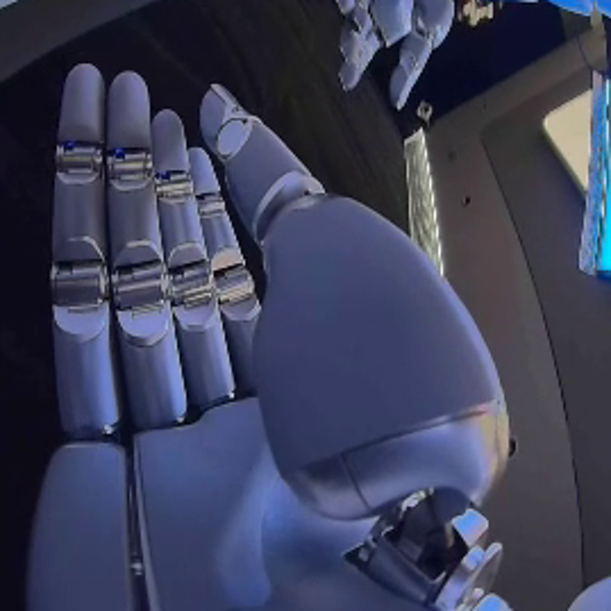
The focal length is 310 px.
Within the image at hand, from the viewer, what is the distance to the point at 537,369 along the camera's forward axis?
3.880ft

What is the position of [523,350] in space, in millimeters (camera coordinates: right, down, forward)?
(1019, 221, 1256)

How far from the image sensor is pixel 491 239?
1.65 meters

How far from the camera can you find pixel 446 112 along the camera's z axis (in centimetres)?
250.3

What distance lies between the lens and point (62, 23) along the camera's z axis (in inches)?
7.23

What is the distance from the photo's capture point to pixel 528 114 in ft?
6.01

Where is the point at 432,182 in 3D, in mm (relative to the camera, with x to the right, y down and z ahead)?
(1021, -739, 2215)

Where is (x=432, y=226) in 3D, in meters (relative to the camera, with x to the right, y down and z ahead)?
(0.898, -0.417, 2.011)

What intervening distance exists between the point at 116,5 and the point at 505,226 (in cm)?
199.8

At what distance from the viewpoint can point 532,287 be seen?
1.35 metres

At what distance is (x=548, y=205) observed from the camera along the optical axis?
4.773 ft

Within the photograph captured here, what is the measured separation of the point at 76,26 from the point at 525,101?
9.494 feet

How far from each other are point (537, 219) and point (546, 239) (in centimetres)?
14.2

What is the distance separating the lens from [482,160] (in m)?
1.98

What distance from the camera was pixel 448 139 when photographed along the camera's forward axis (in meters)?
2.34
